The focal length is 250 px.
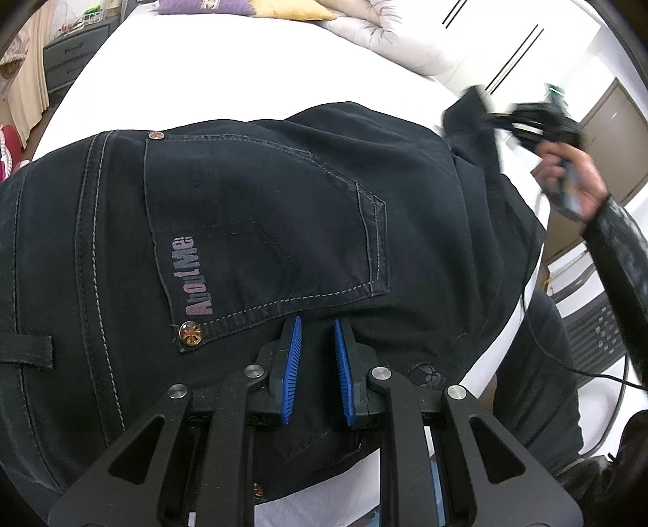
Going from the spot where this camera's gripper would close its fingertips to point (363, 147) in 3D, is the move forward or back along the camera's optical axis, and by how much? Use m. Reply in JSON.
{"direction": "forward", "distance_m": 0.066}

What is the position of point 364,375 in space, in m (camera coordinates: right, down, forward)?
(0.016, 0.039, 0.081)

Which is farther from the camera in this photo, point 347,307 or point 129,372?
point 347,307

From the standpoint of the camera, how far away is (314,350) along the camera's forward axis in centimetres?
12.5

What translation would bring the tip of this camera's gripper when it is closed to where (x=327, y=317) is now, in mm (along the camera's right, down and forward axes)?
(6, -4, 6)

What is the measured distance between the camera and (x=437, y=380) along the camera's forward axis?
0.144 m

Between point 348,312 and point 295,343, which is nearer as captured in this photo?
point 295,343

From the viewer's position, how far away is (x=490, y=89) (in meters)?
1.530

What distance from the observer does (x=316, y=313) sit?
0.134 metres

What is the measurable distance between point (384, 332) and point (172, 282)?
122 millimetres

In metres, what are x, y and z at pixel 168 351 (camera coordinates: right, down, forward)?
(-0.068, 0.041, 0.095)

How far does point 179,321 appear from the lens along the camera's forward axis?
0.102 m

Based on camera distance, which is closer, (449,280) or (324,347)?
(324,347)

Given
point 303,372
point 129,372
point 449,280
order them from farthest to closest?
point 449,280
point 303,372
point 129,372

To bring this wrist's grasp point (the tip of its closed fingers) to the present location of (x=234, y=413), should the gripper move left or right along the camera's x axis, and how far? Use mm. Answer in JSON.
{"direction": "left", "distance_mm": 23}

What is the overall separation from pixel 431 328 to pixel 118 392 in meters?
0.188

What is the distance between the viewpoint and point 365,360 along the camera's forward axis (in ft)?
0.293

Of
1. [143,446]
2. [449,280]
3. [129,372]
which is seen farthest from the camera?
[449,280]

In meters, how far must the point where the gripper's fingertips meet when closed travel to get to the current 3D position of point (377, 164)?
0.146

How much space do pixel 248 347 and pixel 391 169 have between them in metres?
0.180

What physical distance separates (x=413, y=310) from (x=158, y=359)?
0.153 m

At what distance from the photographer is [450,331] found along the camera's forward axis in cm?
17.0

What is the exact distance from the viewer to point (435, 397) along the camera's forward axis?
7.0 centimetres

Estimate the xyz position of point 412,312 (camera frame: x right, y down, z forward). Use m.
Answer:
(0.063, 0.034, 0.159)

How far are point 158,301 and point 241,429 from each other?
0.255 ft

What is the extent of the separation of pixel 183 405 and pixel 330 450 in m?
0.083

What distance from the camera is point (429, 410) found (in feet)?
0.211
